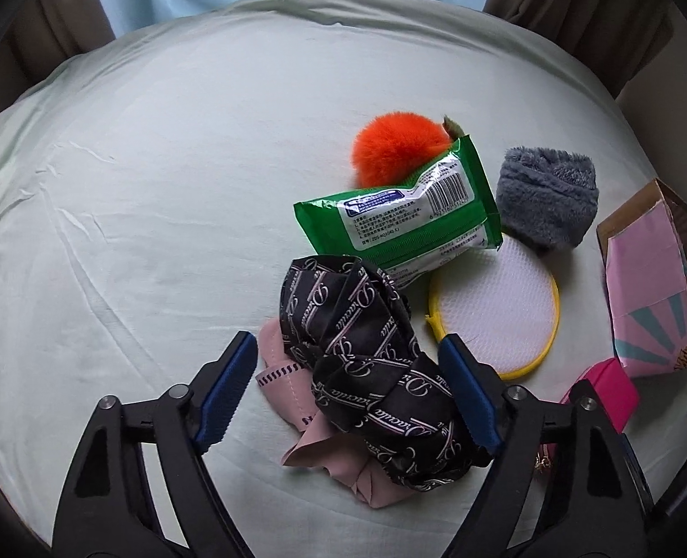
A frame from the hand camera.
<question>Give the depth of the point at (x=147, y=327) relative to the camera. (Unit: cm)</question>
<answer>14.7 centimeters</answer>
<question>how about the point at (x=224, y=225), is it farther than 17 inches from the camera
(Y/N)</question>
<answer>N</answer>
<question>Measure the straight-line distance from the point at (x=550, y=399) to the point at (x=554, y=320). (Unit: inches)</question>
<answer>2.4 inches</answer>
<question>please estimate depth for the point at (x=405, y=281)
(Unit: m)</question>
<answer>0.159 meters</answer>
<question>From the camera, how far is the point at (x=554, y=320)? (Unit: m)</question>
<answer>0.165 meters</answer>
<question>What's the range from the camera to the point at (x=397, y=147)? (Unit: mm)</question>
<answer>167 millimeters</answer>
